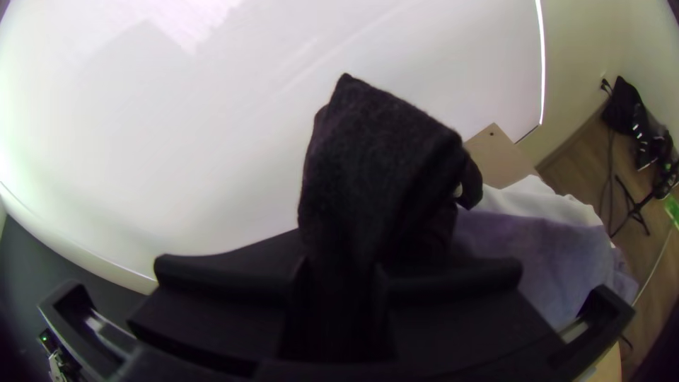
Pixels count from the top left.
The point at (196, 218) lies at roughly 599 mm from the camera.
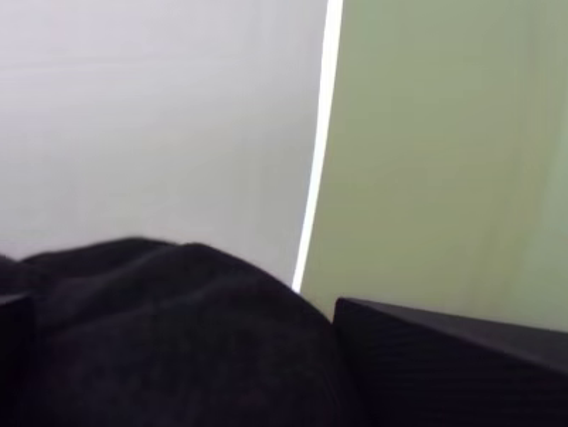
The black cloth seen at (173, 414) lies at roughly 82 mm from the camera.
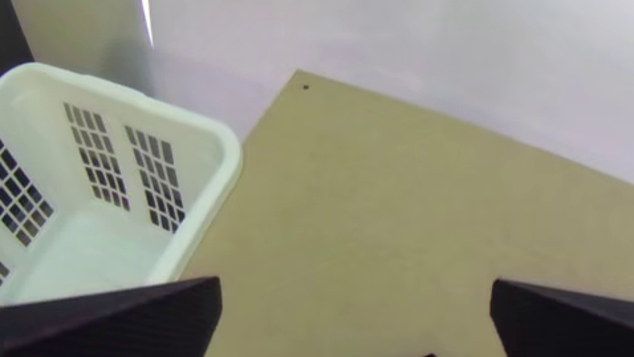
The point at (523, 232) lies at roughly 413 mm from the camera.
